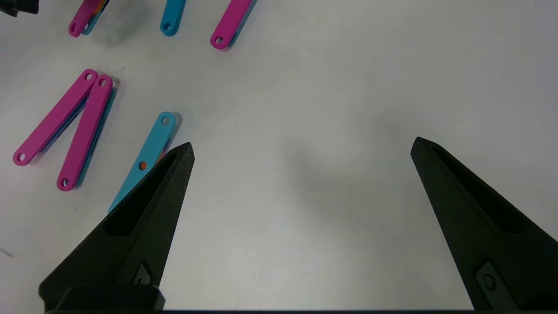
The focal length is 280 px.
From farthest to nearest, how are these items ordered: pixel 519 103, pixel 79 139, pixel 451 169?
pixel 79 139 > pixel 519 103 > pixel 451 169

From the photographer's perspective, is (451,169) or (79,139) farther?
(79,139)

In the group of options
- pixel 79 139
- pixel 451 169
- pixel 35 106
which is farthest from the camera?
pixel 35 106

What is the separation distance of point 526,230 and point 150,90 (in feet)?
1.071

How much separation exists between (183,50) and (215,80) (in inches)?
2.10

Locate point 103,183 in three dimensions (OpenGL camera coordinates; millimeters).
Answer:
(-186, -24, -295)

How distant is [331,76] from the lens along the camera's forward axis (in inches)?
11.15

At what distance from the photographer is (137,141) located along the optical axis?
29.9cm

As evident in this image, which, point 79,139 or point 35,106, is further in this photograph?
point 35,106

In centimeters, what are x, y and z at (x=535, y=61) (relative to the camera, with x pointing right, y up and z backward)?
(23.4, 9.1, -25.9)

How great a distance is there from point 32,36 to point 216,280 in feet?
1.202

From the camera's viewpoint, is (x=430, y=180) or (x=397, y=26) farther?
(x=397, y=26)

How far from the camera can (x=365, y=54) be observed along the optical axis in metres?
0.283

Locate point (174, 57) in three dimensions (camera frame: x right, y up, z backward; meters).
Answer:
(-0.118, 0.113, -0.311)

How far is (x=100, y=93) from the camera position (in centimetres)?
30.1

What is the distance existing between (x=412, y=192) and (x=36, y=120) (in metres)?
0.409

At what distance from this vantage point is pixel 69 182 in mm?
289

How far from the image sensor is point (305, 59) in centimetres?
29.0

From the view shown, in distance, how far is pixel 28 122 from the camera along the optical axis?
322mm

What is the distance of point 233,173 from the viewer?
278mm

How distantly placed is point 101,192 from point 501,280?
1.081 ft

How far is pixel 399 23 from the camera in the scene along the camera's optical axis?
28.4 centimetres
